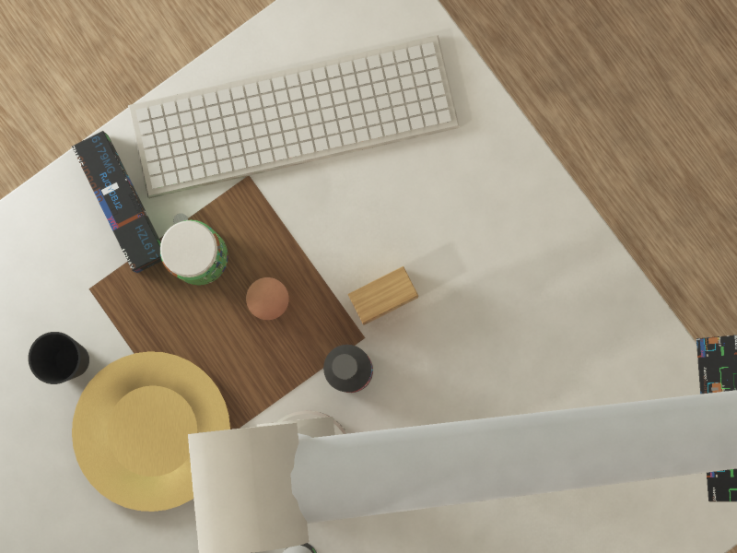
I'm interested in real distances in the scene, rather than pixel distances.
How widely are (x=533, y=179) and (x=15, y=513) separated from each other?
0.833 meters

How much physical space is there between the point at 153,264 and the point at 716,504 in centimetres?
82.0

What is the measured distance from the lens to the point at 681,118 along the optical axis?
3.003m

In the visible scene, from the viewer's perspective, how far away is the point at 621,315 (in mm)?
2089

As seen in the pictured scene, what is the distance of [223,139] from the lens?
6.904 ft

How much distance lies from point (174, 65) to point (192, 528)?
122.3 cm

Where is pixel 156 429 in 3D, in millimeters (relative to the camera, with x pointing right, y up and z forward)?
(-286, -205, 2086)

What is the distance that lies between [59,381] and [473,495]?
806mm

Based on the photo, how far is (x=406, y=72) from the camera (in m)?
2.106

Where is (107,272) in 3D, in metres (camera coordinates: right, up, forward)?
(-0.355, 0.006, 2.110)

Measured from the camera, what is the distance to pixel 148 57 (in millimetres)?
3038

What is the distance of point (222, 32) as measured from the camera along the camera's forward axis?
3.038 metres

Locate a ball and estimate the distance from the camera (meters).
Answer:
(267, 299), 2.044 meters

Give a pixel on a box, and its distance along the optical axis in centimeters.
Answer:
(119,201), 207.5 centimeters

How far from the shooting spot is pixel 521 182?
210.7cm

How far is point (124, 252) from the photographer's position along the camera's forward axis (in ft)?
6.790

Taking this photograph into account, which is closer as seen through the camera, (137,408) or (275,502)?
(275,502)

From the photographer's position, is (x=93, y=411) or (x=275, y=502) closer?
(x=275, y=502)
